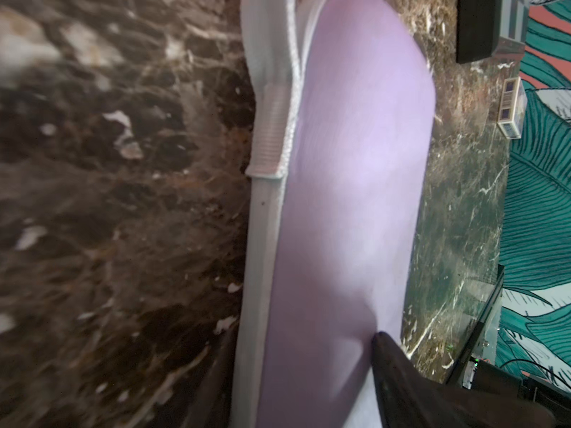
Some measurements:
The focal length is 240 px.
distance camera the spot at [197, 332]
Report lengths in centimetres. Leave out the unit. 9.1
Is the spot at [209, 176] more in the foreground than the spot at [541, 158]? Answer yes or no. Yes
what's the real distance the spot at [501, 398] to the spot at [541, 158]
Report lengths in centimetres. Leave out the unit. 55.7
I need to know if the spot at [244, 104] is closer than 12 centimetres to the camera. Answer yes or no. Yes
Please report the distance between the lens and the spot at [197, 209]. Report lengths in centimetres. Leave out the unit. 8.5
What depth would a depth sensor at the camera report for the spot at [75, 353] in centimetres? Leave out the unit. 7.0
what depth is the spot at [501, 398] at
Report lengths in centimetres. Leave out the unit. 12.1
